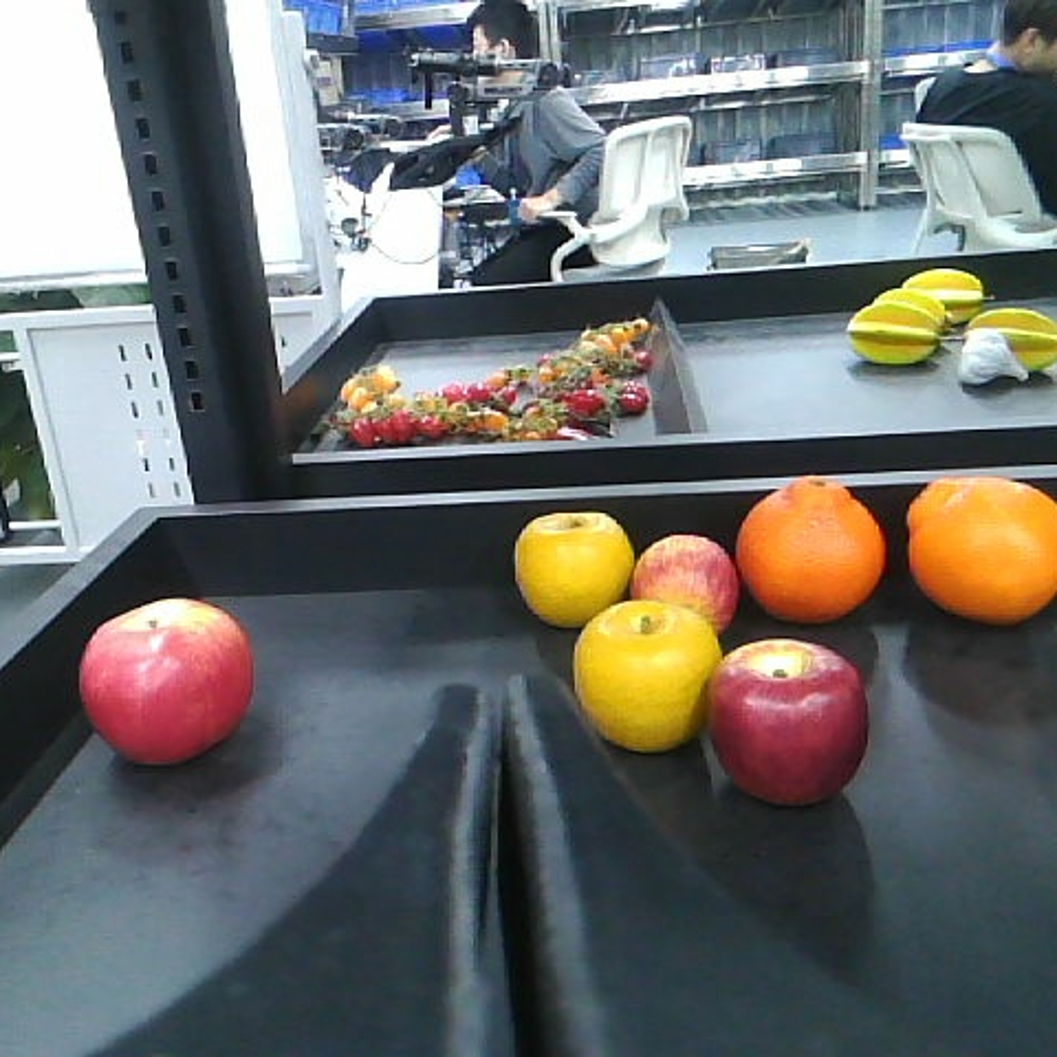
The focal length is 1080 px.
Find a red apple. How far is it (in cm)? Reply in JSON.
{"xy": [685, 571], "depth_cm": 70.0}
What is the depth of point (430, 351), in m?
1.557
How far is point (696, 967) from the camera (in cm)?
6.6
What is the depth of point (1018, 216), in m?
2.598
